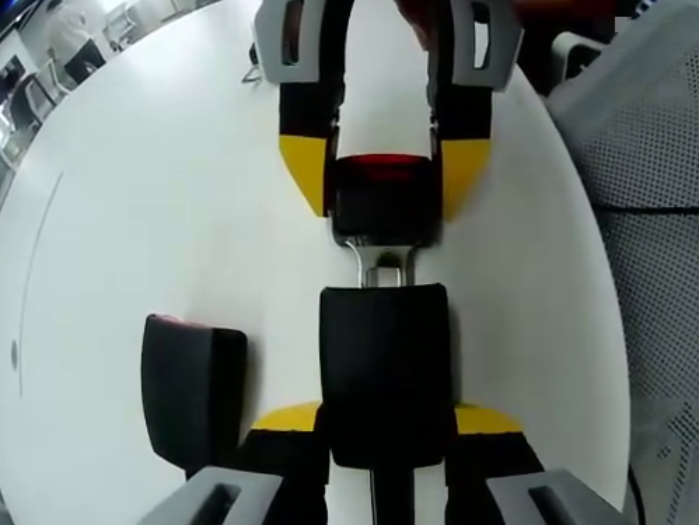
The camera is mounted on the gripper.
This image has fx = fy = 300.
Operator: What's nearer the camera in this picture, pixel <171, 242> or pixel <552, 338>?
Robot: pixel <552, 338>
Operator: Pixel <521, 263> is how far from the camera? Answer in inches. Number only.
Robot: 5.2
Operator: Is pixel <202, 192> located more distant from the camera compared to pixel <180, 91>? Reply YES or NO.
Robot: NO
